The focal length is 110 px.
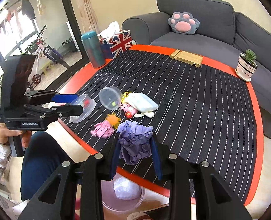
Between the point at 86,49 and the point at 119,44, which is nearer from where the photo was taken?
the point at 86,49

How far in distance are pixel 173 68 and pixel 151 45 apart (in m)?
0.411

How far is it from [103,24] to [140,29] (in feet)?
2.789

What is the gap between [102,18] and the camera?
972 millimetres

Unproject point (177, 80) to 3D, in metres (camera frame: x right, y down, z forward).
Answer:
(0.125, -0.088, 0.307)

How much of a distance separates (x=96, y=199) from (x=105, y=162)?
0.034 metres

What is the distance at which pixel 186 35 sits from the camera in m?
0.678

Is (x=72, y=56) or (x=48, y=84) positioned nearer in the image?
(x=48, y=84)

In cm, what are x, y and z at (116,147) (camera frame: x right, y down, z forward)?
(-1.7, 3.3, 9.3)

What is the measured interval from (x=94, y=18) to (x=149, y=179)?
1582 millimetres

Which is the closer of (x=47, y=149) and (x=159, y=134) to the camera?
(x=159, y=134)

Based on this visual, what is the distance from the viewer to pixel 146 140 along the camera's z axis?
117 mm

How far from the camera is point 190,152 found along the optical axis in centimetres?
18.4

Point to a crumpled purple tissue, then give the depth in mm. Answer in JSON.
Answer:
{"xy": [134, 143], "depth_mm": 120}

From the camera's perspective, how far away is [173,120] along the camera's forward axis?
23.4 cm

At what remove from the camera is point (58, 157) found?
0.298 meters

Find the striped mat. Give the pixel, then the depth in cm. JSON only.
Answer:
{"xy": [188, 109], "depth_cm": 24.2}

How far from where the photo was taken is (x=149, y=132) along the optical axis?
4.65 inches

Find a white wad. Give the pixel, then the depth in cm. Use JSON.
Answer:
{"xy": [127, 188], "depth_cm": 49.6}

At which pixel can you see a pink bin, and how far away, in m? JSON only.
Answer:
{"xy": [124, 198], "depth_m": 0.457}

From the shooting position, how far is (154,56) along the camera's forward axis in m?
0.416
